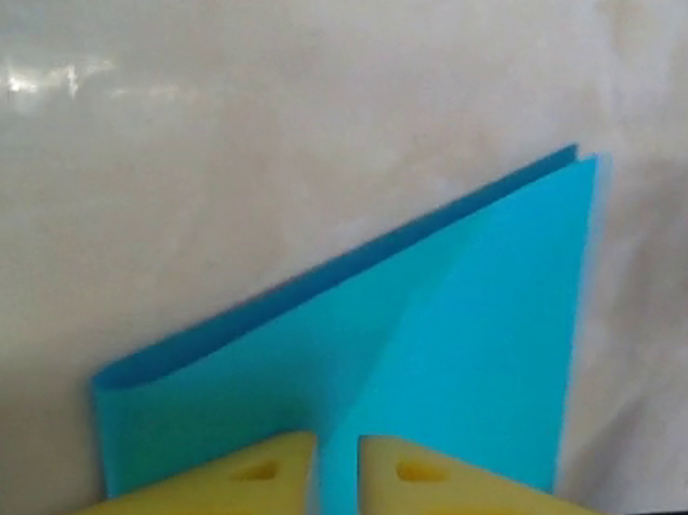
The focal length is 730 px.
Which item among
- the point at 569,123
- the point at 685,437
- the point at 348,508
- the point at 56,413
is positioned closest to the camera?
the point at 56,413

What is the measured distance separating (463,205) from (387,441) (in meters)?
0.039

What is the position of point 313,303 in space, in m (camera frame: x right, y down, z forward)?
(-0.004, 0.005, 0.089)

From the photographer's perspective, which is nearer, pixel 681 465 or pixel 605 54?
pixel 605 54

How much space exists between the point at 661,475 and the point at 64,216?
0.731ft

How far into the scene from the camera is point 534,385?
14.3 centimetres

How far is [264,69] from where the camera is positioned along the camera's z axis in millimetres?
75

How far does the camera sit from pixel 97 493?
75 millimetres

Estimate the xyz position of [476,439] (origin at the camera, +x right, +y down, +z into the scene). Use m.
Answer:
(0.023, 0.032, 0.132)

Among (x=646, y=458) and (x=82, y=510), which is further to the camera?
(x=646, y=458)

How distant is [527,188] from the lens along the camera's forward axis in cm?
12.0

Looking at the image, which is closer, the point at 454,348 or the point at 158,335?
the point at 158,335

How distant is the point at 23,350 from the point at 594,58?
0.106 m

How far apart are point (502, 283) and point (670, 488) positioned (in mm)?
164

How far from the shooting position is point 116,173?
66 mm

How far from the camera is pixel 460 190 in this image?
0.109 meters

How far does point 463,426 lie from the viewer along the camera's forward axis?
0.417 ft

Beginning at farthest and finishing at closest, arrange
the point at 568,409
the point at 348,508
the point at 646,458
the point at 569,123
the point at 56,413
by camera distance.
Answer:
the point at 646,458 → the point at 568,409 → the point at 569,123 → the point at 348,508 → the point at 56,413

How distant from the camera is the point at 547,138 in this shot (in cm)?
12.4

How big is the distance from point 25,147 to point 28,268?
0.42 inches

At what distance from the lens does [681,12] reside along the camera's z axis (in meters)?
0.153

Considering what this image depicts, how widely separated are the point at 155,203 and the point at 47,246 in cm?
1.1

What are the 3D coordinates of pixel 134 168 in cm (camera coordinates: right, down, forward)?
(-2.0, -0.8, 6.8)
